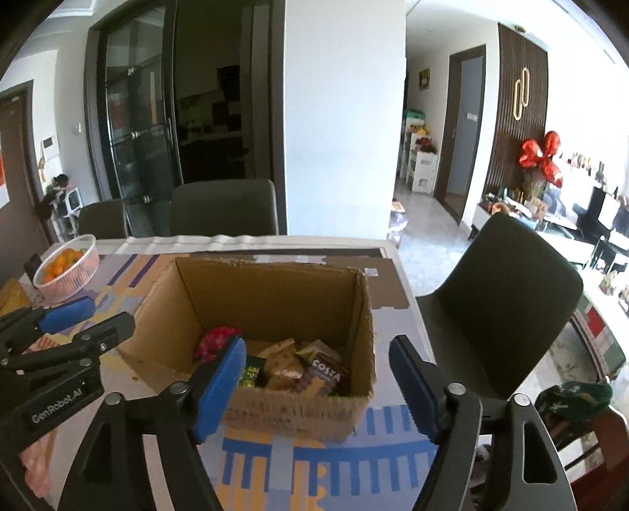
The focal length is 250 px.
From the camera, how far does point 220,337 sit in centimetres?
30.3

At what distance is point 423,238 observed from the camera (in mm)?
2142

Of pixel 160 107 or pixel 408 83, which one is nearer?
pixel 160 107

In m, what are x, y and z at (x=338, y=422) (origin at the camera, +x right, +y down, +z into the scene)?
(0.020, 0.138, 0.172)

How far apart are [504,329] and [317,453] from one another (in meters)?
0.531

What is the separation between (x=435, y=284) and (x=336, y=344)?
1.506m

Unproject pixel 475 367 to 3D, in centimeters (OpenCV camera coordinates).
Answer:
(44.3, 30.1, 52.4)

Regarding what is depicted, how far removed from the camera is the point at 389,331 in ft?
1.225

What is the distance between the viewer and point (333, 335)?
1.049 feet

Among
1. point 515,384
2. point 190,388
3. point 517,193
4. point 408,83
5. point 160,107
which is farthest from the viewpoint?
point 408,83

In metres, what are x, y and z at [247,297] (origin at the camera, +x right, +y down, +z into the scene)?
(-0.083, 0.051, 0.295)

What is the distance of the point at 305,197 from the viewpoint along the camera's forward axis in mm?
1344

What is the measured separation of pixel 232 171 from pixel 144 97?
2062mm

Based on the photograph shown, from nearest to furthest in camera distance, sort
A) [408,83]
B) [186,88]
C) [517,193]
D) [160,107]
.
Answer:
[160,107], [517,193], [186,88], [408,83]

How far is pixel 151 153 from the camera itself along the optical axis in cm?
133.2

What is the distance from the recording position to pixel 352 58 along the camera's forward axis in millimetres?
915

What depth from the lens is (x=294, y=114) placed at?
1.096 meters

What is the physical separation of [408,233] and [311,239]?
6.035 ft

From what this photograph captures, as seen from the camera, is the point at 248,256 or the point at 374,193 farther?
the point at 374,193

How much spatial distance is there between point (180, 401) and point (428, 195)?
12.061 feet

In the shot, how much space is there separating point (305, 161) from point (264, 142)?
321 millimetres

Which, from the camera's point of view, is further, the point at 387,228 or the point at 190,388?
the point at 387,228

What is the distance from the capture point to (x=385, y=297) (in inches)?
17.36
